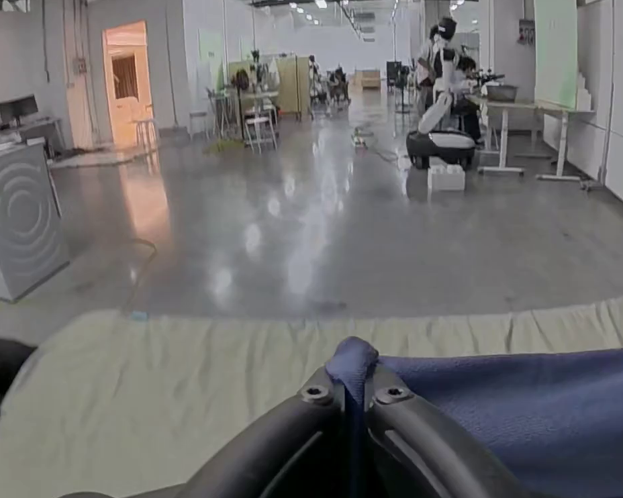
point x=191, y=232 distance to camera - 2.8 m
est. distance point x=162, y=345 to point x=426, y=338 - 0.6 m
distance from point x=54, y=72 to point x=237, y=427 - 7.2 m
